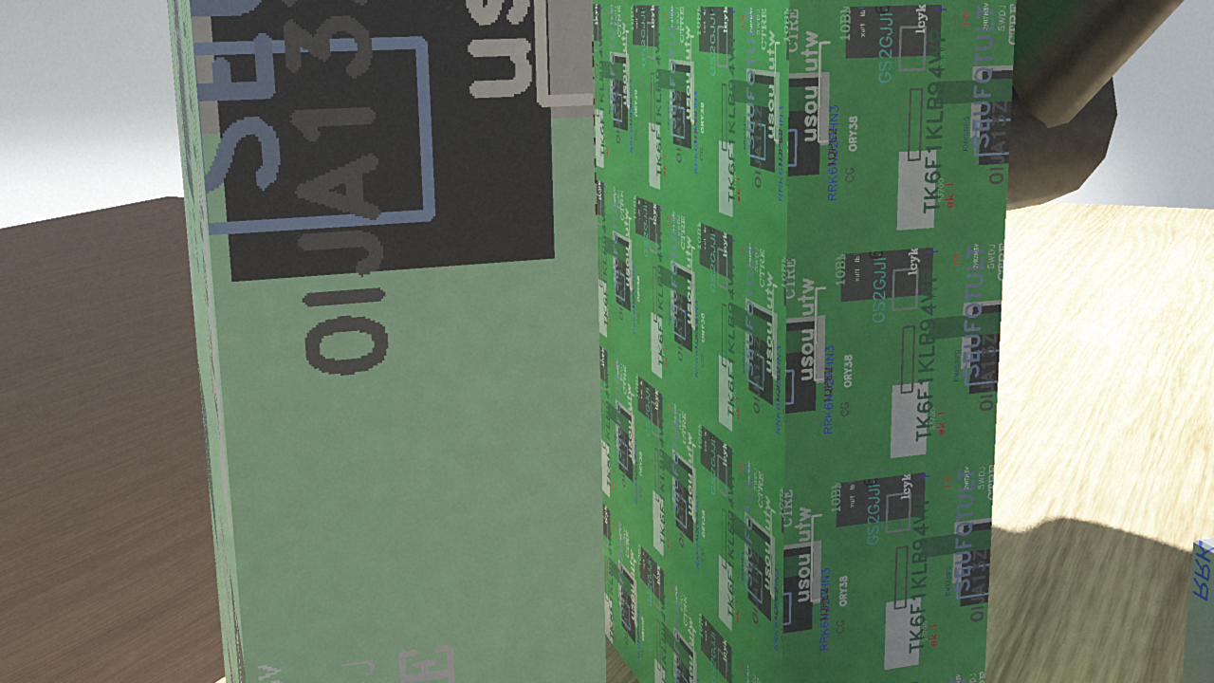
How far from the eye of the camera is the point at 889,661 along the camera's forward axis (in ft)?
1.136

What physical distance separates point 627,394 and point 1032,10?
22.0 centimetres

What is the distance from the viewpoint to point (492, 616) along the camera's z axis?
0.214m

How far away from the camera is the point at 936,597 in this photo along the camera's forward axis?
13.63 inches

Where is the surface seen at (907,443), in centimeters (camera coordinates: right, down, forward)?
(6.9, 2.3, 33.5)

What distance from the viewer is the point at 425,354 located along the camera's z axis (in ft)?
0.665

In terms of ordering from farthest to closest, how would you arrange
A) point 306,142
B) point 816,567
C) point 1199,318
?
point 1199,318 → point 816,567 → point 306,142

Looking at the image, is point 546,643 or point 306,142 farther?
point 546,643

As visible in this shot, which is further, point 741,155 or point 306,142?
point 741,155

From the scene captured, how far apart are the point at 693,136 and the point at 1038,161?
248 millimetres

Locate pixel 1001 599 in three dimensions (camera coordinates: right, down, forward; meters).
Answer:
(0.137, 0.090, 0.510)

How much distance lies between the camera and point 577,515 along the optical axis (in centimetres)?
21.5

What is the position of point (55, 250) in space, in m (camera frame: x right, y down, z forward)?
(-1.932, -0.317, 5.134)

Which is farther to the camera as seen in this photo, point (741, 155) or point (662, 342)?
point (662, 342)

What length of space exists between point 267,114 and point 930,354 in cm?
18.7

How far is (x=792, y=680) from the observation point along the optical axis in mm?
340

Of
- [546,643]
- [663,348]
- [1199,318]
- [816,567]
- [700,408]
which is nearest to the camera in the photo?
[546,643]

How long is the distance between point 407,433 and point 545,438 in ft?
0.066

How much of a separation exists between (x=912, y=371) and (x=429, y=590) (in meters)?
0.156

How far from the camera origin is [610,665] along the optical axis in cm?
46.5

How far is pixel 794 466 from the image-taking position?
32.7 cm

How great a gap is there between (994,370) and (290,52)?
20.2 cm

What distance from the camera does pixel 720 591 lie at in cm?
37.4
